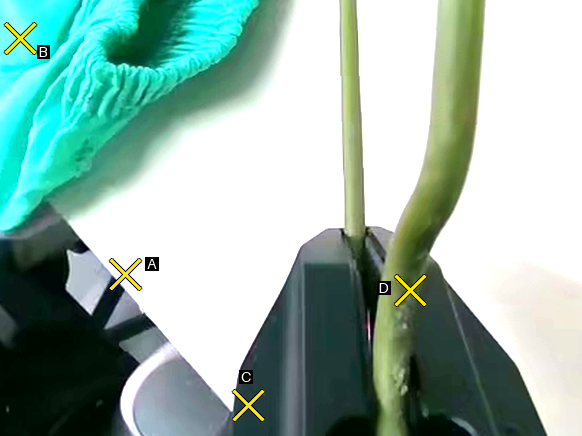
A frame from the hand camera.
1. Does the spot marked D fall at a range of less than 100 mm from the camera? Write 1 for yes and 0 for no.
1
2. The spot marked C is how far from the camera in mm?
61 mm
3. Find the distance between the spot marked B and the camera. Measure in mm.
162 mm
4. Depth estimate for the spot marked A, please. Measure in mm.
164 mm
